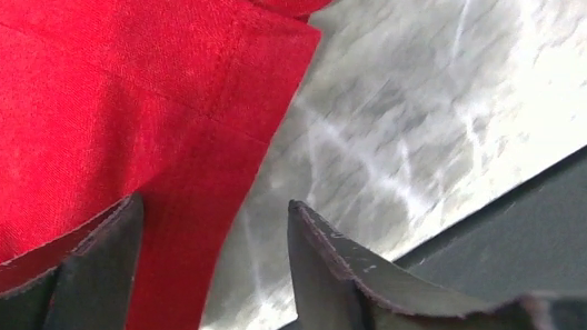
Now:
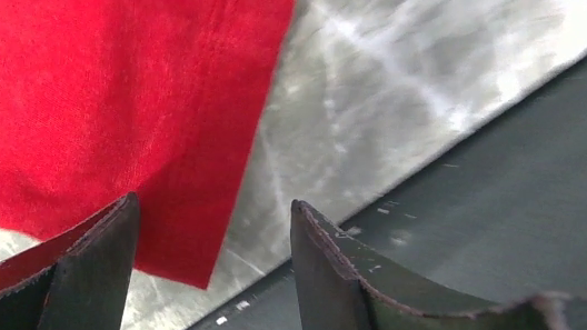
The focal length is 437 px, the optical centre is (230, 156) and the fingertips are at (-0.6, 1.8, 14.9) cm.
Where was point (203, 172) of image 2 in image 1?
[187, 247]
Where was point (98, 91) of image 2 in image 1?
[89, 167]
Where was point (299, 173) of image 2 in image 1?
[278, 261]
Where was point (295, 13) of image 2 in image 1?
[287, 114]
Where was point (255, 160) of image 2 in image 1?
[236, 246]
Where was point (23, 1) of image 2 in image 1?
[23, 78]
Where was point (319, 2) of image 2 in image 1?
[308, 106]
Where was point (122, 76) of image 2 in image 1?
[113, 154]
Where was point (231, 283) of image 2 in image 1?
out of view
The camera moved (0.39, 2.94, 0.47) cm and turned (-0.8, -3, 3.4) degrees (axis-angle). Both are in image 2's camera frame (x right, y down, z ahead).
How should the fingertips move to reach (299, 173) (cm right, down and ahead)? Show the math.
In image 1: (278, 261)
Lens distortion: small
Without the rotation = (278, 261) rotated by (0.8, 3, -3.4) degrees = (307, 252)
Shift in y = 252 - 173 = 79 px
Pixels from centre = 252 - 156 = 96 px
Depth = (focal length * move down - pixels from centre * move ahead) / shift = (437 * 2.94 - 96 * 0.47) / 79 = (1284.78 - 45.12) / 79 = 1239.66 / 79 = 15.7 cm
Right of the camera = (x - centre x) * depth / focal length = (299 - 230) * 15.7 / 437 = 2.5 cm
Down from the camera = (y - centre y) * depth / focal length = (173 - 156) * 15.7 / 437 = 0.6 cm
Offset = (right, down, depth) - fingertips = (2.5, 0.6, 15.7) - (-0.6, 1.8, 14.9) = (3.1, -1.2, 0.8) cm
Would closing now pinch that exact spot? maybe
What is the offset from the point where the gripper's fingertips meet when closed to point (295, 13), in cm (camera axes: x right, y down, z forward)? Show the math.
In image 1: (287, 114)
Lens distortion: small
Without the rotation = (287, 114) rotated by (0.8, 3, -3.4) degrees = (308, 103)
Shift in y = 103 - 13 = 90 px
Pixels from centre = 103 - 156 = -53 px
Depth = (focal length * move down - pixels from centre * move ahead) / shift = (437 * 2.94 - (-53) * 0.47) / 90 = (1284.78 - (-24.91)) / 90 = 1309.69 / 90 = 14.6 cm
Right of the camera = (x - centre x) * depth / focal length = (295 - 230) * 14.6 / 437 = 2.2 cm
Down from the camera = (y - centre y) * depth / focal length = (13 - 156) * 14.6 / 437 = -4.8 cm
Offset = (right, down, depth) - fingertips = (2.2, -4.8, 14.6) - (-0.6, 1.8, 14.9) = (2.8, -6.6, -0.3) cm
Would closing now pinch that exact spot? no
